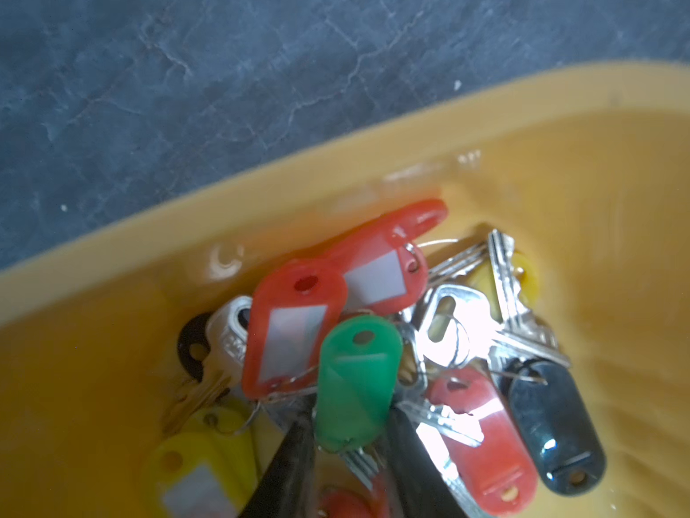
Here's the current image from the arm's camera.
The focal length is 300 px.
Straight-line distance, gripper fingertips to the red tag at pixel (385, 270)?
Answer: ~1.9 inches.
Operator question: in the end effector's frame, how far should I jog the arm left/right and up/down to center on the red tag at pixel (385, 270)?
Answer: Right: 0.4 inches, then up: 1.8 inches.
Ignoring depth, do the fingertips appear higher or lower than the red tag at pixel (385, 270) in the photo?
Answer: Lower.
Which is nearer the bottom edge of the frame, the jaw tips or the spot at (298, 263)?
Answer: The jaw tips.
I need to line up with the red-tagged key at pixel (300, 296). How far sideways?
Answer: Left: 0.5 inches.
